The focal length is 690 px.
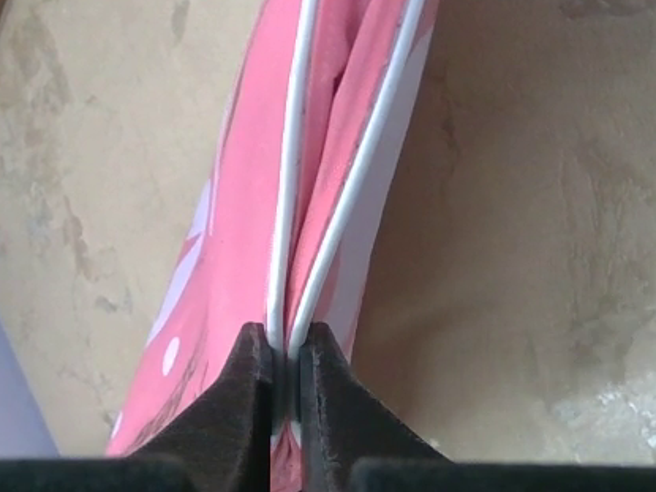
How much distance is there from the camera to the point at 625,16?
0.24 metres

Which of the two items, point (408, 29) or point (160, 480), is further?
point (408, 29)

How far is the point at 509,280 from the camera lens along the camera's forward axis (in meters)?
0.30

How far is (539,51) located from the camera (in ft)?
0.85

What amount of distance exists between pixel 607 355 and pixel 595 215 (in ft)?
0.19

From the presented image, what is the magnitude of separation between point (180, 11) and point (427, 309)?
21.9 centimetres

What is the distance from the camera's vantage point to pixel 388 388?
1.204 feet

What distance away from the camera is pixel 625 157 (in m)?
0.25

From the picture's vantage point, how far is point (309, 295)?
12.9 cm

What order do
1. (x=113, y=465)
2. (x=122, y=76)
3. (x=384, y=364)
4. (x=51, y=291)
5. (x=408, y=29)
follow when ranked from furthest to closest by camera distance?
(x=51, y=291) → (x=122, y=76) → (x=384, y=364) → (x=408, y=29) → (x=113, y=465)

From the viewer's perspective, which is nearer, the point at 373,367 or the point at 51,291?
the point at 373,367

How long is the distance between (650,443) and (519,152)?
126mm

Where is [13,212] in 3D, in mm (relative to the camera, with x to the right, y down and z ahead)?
(-309, -32, 657)

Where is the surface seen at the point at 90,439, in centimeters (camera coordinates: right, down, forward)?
(-24.7, 20.0, 69.5)

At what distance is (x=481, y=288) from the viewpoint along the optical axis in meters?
0.31

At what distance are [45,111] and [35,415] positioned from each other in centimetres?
43.2

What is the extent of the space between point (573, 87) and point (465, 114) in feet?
0.15

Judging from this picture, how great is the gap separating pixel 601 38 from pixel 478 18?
0.05 m

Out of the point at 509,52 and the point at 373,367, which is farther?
the point at 373,367

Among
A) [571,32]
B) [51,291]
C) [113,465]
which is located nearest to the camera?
[113,465]

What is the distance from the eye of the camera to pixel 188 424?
0.09 metres

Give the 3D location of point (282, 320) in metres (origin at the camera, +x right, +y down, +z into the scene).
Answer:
(-0.009, 0.014, 0.129)

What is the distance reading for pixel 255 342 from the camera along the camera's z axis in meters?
0.13
